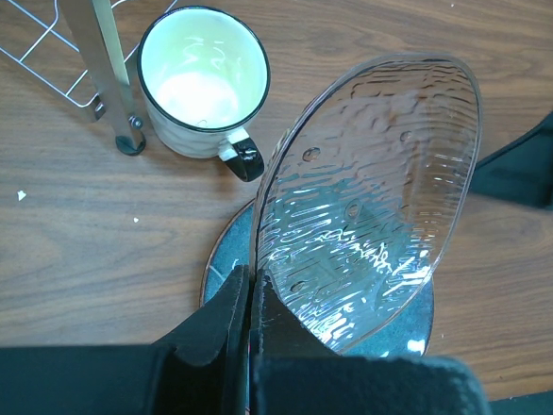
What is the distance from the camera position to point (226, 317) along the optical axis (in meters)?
0.092

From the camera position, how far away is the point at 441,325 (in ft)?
1.195

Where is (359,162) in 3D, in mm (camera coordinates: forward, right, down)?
(160, 36, -19)

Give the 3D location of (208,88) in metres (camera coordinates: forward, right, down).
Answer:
(0.325, -0.060, -0.105)

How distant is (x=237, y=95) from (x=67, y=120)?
143 millimetres

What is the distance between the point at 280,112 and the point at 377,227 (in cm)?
19.8

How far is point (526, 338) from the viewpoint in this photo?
389 mm

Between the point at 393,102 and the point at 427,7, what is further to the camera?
the point at 427,7

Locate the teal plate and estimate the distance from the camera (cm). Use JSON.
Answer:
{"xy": [220, 269], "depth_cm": 29.2}

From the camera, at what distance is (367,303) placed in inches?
7.77

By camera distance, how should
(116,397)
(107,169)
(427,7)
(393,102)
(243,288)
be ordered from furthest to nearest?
(427,7) → (107,169) → (393,102) → (243,288) → (116,397)

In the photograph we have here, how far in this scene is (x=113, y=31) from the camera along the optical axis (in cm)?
16.6

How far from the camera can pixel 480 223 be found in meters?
0.393

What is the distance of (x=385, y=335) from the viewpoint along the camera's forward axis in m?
0.320

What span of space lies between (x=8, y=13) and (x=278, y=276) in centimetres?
32.4

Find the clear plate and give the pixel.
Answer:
[372, 193]

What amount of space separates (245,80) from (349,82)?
7.00 inches

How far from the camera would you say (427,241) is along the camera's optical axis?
205 millimetres

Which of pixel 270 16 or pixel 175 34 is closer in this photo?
pixel 175 34
